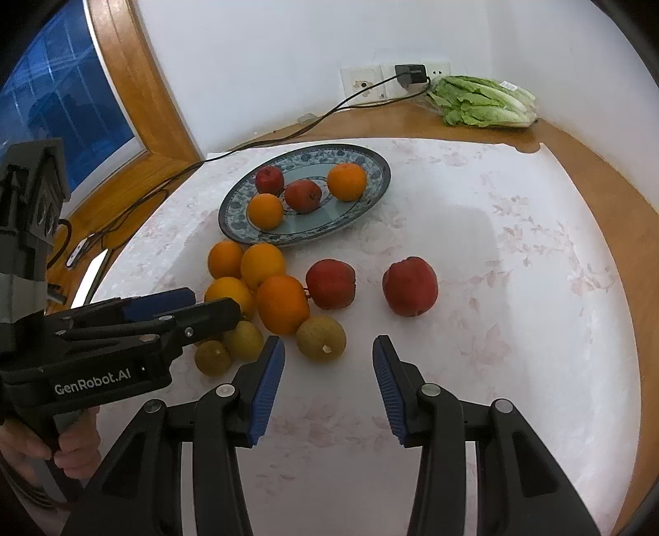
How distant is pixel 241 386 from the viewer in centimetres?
8.0

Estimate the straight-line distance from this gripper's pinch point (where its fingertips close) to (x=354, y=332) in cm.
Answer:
2.5

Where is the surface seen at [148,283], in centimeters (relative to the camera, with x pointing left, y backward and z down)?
(20.1, -22.9, 0.7)

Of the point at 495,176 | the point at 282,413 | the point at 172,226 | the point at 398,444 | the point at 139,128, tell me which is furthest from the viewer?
the point at 139,128

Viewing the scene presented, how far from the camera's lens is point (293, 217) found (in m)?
0.23

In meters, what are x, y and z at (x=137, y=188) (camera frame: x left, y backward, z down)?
(0.429, -0.422, -0.199)

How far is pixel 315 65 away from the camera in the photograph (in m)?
0.37

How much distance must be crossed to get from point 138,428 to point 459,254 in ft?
0.66

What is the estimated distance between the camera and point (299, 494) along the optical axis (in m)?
0.10

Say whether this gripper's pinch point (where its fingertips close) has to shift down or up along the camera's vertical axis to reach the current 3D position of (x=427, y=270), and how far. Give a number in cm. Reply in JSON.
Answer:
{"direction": "up", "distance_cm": 4.0}

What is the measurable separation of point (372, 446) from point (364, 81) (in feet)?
1.89

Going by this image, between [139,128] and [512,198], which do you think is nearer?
[512,198]

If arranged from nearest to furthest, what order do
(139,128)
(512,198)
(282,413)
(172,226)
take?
(282,413) < (512,198) < (172,226) < (139,128)

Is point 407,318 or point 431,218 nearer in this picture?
point 407,318

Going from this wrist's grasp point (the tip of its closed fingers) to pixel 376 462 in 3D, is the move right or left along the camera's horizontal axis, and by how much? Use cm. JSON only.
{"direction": "right", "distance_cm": 2.2}

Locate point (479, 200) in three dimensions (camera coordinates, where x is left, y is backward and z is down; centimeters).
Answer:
(-13.6, -19.5, -7.0)

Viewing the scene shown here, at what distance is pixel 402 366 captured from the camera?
9.0cm

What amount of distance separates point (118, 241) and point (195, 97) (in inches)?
12.40

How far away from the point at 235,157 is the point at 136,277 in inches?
10.69

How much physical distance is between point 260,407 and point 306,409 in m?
0.06

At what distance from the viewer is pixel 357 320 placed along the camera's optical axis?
15.5 cm

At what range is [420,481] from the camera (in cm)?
4.6

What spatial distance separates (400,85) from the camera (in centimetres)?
42.0

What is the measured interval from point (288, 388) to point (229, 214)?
18.5 cm

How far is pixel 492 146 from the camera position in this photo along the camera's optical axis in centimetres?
25.3

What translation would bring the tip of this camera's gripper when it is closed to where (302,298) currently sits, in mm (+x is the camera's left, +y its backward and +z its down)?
(17, -15, -24)

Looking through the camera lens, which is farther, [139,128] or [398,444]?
[139,128]
